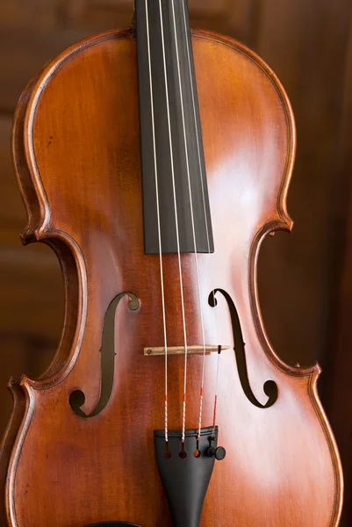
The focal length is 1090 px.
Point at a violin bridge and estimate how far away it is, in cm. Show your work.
Location: (182, 350)
Endpoints: (144, 351), (229, 348)
Size in the image = sqrt((229 - 144)^2 + (351 - 348)^2) = 85 px
Real size ≈ 4.9 cm
Depth = focal length * real size / size in the image = 1090 * 4.9 / 85 = 62.8 cm
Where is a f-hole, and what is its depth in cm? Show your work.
Location: (104, 359)
Endpoints: (86, 418), (126, 292)
Size in the image = sqrt((126 - 86)^2 + (418 - 292)^2) = 132 px
Real size ≈ 7.5 cm
Depth = focal length * real size / size in the image = 1090 * 7.5 / 132 = 61.9 cm
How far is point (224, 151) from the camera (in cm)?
68.0
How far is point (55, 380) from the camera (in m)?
0.609
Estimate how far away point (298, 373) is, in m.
0.655
